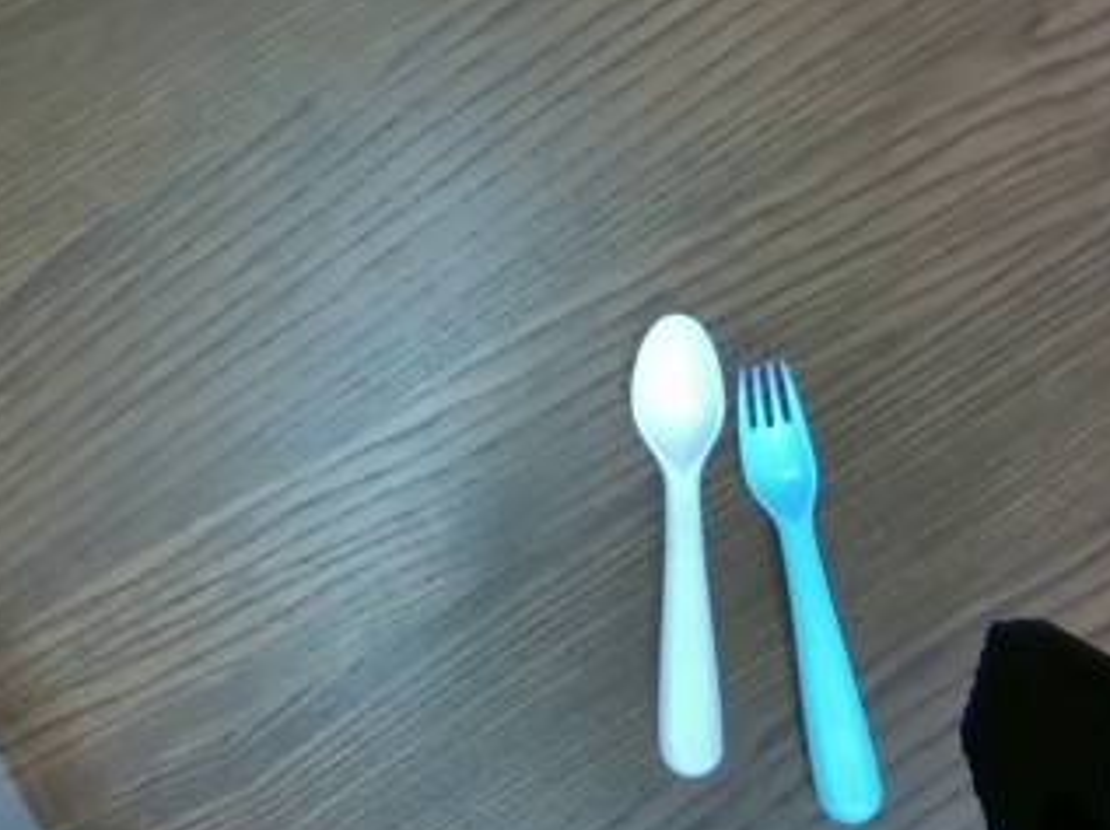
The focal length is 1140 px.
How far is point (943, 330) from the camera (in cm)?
40.9
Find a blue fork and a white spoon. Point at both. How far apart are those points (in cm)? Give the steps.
Blue fork: pixel (775, 429), depth ≈ 40.3 cm
White spoon: pixel (681, 376), depth ≈ 40.4 cm
Offset across the image ≈ 3.8 cm
Depth offset = 40.4 − 40.3 = 0.1 cm
Distance = √(offset across the image² + depth offset²) = √(3.8² + 0.1²) = 3.8 cm
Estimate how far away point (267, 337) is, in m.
0.43
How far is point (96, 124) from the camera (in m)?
0.45
